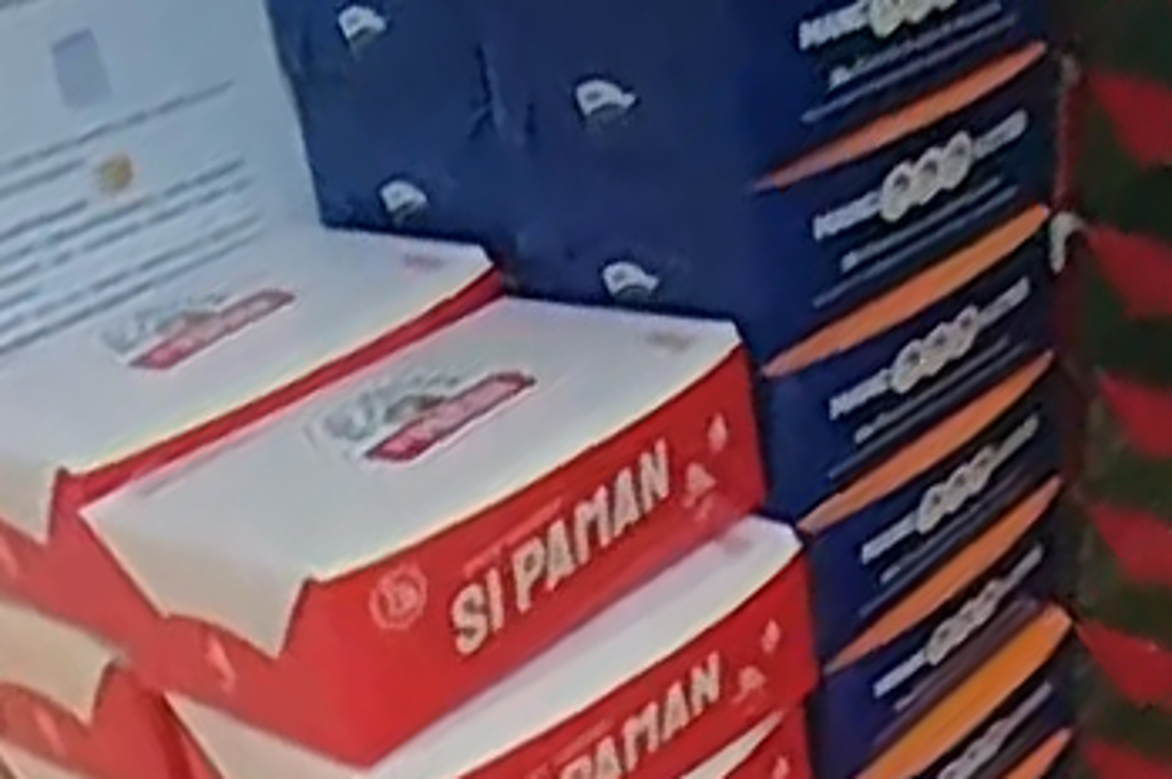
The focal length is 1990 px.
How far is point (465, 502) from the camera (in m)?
0.581
